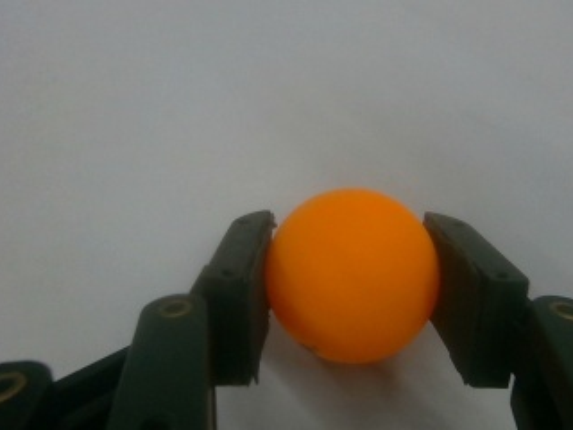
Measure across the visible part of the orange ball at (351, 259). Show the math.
Real size: about 3.5 cm
Edges: (351, 190), (351, 362)
Size in pixels = 362 - 190 = 172 px
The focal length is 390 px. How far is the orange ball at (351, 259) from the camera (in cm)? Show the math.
Distance = focal length * real size / size in pixels = 390 * 3.5 / 172 = 7.9 cm
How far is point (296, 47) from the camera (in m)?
0.161
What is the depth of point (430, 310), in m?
0.082
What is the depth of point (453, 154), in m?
0.142
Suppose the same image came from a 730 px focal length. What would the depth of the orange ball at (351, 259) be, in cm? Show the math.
Distance = focal length * real size / size in pixels = 730 * 3.5 / 172 = 14.9 cm
